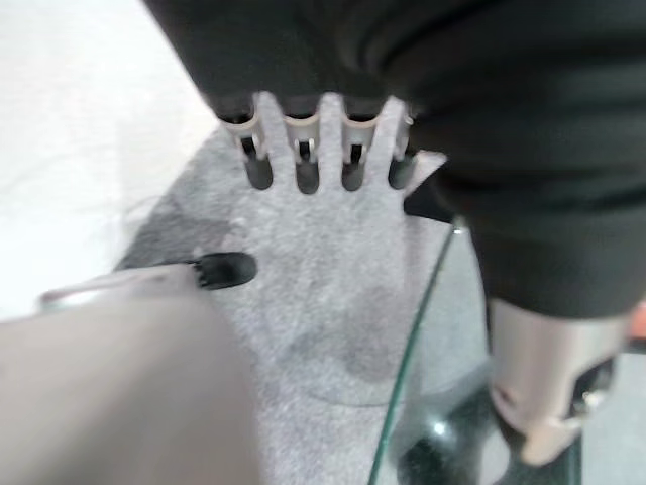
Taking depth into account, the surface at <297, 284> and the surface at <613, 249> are 64 cm apart.
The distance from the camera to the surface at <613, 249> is 5 cm.
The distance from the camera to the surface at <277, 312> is 66 cm.
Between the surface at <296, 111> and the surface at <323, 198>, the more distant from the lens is the surface at <323, 198>.
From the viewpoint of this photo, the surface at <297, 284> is 67 cm away.
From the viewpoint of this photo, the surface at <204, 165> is 62 cm away.
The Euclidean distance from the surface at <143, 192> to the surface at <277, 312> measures 34 cm.
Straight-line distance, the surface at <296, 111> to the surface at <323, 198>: 57 cm.
